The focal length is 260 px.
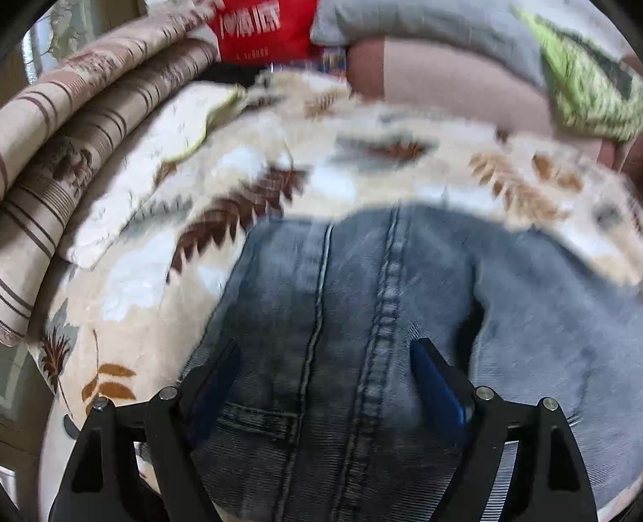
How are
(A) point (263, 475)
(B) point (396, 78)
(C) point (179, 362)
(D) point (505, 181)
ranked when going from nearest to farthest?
(A) point (263, 475)
(C) point (179, 362)
(D) point (505, 181)
(B) point (396, 78)

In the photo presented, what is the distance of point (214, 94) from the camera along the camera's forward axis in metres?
0.372

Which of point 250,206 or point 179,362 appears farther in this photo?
point 250,206

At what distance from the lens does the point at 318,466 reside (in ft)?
0.249

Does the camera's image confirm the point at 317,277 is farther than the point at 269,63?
No

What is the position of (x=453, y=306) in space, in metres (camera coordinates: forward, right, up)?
(0.114, 0.066, -0.022)

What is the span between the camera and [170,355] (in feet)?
0.432

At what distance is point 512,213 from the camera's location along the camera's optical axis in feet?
0.700

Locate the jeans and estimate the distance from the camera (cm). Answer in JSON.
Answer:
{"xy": [365, 320], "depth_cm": 11.4}

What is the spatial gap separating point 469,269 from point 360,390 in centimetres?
8.7

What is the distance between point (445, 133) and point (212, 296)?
0.400 m

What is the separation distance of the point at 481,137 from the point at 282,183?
0.354 meters

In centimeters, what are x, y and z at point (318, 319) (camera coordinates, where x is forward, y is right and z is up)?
(12.0, -0.2, -2.8)

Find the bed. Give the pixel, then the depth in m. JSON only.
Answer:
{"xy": [128, 287], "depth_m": 0.174}

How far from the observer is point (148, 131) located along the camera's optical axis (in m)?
0.314

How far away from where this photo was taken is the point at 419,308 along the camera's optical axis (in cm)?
11.4

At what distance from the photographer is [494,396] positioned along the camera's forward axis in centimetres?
6.1

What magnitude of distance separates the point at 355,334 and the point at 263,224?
105 mm

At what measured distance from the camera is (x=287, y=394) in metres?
0.100
